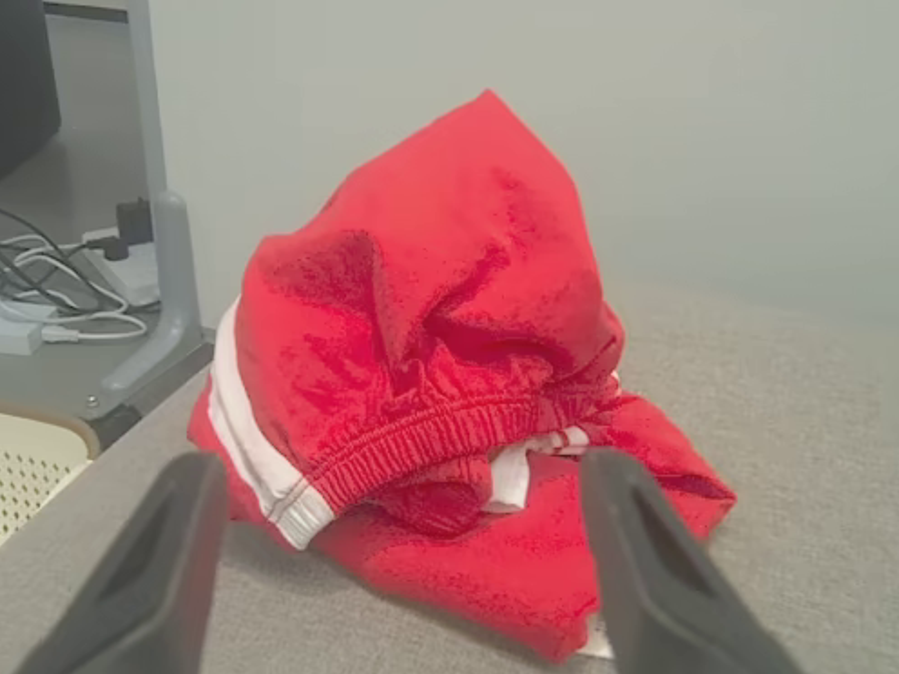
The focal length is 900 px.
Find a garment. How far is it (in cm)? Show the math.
Pixel: (435, 394)
Endpoints: (323, 206), (575, 650)
Size in pixels = √((575 - 323)² + (650 - 206)²) = 511 px
Real size ≈ 17.1 cm
Distance = focal length × real size / size in pixels = 900 × 17.1 / 511 = 30.1 cm
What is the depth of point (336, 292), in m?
0.31
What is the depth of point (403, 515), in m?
0.31
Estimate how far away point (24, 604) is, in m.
0.32
